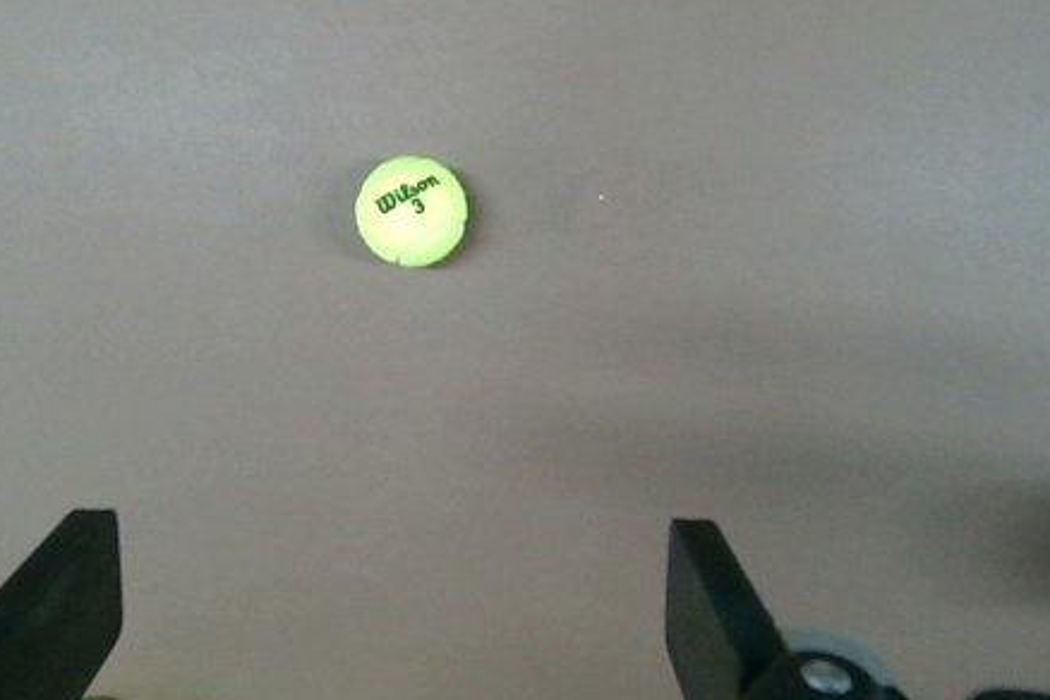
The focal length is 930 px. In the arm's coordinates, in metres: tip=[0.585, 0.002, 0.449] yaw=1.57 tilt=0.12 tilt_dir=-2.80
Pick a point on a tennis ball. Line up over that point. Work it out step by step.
Tennis ball: pixel (411, 207)
Where the gripper would land: (468, 330)
Gap right in the picture ≈ -0.030 m
Gap up in the picture ≈ 0.079 m
Picture right, in the arm's axes = (cos(yaw), sin(yaw)) = (cos(1.57), sin(1.57)) = (0.001, 1.000)
Picture up, in the arm's axes = (-sin(yaw), cos(yaw)) = (-1.000, 0.001)
Move = gap right · picture right + gap up · picture up = -0.030 · (0.001, 1.000) + 0.079 · (-1.000, 0.001) = (-0.079, -0.030) m
Goal = tip + move = (0.585, 0.002) + (-0.079, -0.030) = (0.506, -0.028) m
Distance to move = √((-0.079)² + (-0.030)²) = 0.085 m
Lined up to begin with (within 0.02 m)? 0.085 ≥ 0.02, so no
